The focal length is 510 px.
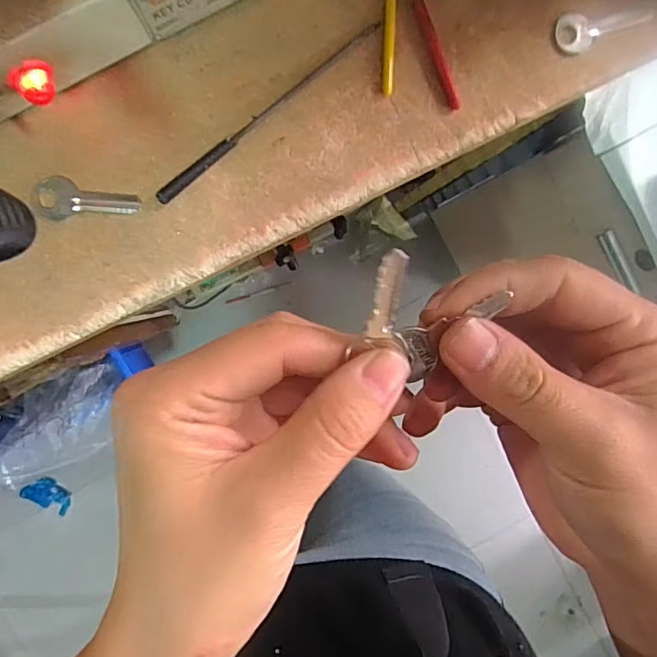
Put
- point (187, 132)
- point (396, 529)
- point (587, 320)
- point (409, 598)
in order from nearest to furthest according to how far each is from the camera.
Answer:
1. point (587, 320)
2. point (187, 132)
3. point (409, 598)
4. point (396, 529)

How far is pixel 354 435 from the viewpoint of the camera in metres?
0.13

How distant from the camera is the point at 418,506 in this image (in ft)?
1.59

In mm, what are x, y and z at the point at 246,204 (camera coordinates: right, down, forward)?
(-41, -62, 254)

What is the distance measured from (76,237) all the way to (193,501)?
178mm

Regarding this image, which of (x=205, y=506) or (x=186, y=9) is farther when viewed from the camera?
(x=186, y=9)

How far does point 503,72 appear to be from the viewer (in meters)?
0.26

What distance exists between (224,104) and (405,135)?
0.09 metres

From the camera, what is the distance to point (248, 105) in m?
0.25

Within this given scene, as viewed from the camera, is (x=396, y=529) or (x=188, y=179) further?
(x=396, y=529)

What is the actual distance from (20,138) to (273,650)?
0.31m

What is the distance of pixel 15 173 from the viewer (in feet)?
0.81

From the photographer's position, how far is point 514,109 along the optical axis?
25.8cm

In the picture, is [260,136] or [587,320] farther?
[260,136]

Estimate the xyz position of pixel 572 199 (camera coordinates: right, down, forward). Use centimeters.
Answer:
(25.9, -13.7, 53.6)

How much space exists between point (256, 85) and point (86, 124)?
0.08 m

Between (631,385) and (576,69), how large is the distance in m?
0.19

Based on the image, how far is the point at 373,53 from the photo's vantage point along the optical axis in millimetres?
250

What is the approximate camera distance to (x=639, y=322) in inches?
5.64

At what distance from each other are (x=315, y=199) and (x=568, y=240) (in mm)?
440

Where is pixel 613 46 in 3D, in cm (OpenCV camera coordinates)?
(14.3, -14.1, 25.4)

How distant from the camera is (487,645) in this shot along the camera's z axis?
1.004ft

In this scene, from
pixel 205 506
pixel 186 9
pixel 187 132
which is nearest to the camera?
pixel 205 506
